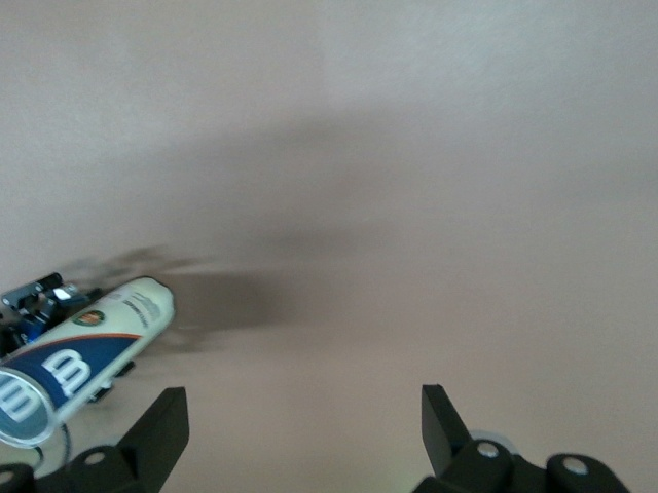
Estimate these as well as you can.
**Question:** By how much should the gripper move forward to bring its tips level with the can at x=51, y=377?
[A] 0.17 m [B] 0.09 m
**Answer:** [A]

**Question:** lateral offset of the can from the end effector's fingertips.
[A] 0.23 m right [B] 0.23 m left
**Answer:** [B]

